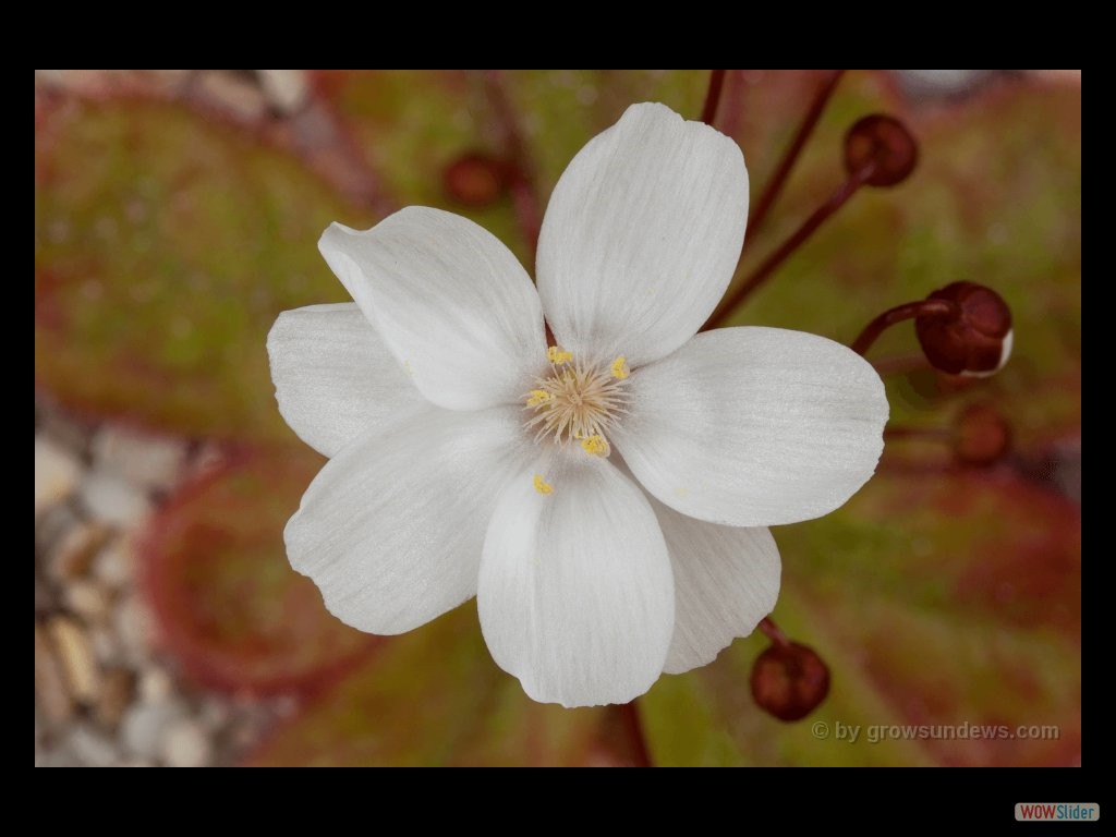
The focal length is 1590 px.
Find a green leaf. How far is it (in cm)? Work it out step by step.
Position in the image: (909, 633)
Endpoints: (651, 740), (1079, 562)
Size in pixels = sqrt((1079 - 651)**2 + (740 - 562)**2) = 464 px
True size ~ 2.6 cm
Distance = focal length * true size / size in pixels = 1590 * 2.6 / 464 = 8.9 cm
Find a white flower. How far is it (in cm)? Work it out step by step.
Position in the image: (567, 425)
Endpoints: (304, 497), (866, 363)
Size in pixels = sqrt((866 - 304)**2 + (497 - 363)**2) = 578 px
True size ~ 2.5 cm
Distance = focal length * true size / size in pixels = 1590 * 2.5 / 578 = 6.9 cm
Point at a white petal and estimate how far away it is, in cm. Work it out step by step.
Position in the image: (754, 426)
Endpoints: (611, 437), (886, 417)
Size in pixels = sqrt((886 - 611)**2 + (437 - 417)**2) = 276 px
True size ~ 1.2 cm
Distance = focal length * true size / size in pixels = 1590 * 1.2 / 276 = 6.9 cm
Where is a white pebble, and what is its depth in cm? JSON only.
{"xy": [138, 457], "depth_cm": 9.6}
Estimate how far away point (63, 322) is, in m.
0.089
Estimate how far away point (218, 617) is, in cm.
9.0
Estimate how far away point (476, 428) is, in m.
0.070
